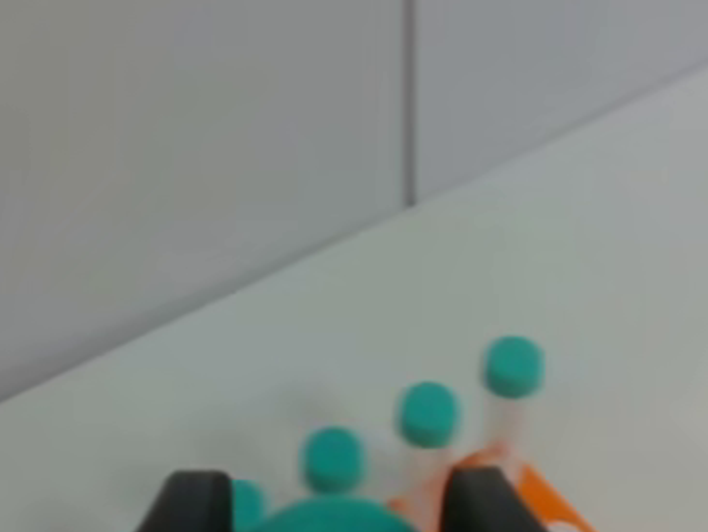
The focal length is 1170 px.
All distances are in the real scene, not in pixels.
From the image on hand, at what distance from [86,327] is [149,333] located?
44 mm

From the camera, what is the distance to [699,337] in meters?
0.576

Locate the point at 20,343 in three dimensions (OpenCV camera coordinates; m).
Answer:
(-0.156, 0.036, 0.545)

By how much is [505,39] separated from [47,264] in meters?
0.265

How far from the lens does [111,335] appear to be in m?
0.575

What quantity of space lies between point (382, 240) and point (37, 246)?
0.206 m

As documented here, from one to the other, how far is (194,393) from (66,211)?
0.359 feet

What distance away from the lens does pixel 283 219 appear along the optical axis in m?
0.601

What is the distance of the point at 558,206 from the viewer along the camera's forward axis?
26.49 inches

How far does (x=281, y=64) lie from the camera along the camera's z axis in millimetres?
533

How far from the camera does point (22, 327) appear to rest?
540 millimetres

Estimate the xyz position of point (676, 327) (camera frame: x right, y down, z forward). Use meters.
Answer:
(0.158, 0.030, 0.584)

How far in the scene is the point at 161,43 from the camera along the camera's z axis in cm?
48.5

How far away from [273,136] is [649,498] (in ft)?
0.776

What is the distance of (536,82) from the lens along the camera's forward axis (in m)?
0.661

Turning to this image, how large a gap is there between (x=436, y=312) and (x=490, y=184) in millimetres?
121

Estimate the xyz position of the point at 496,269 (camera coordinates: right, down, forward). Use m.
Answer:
(0.076, 0.002, 0.626)

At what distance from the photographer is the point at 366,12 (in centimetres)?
54.5
